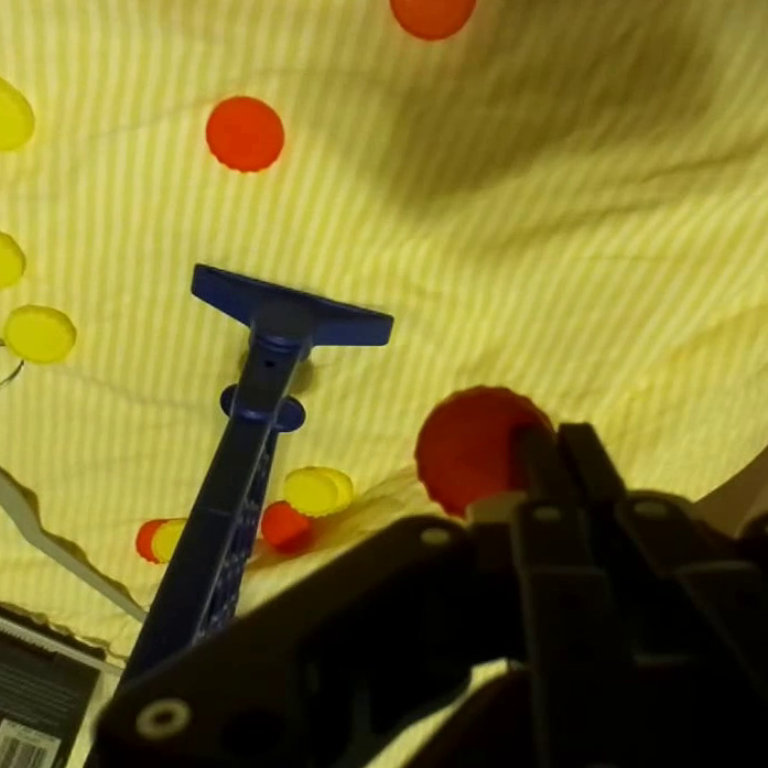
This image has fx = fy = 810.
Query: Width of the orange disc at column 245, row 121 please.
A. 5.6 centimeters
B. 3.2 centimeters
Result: B. 3.2 centimeters
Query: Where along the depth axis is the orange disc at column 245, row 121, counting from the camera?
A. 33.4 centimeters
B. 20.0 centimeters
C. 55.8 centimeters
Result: A. 33.4 centimeters
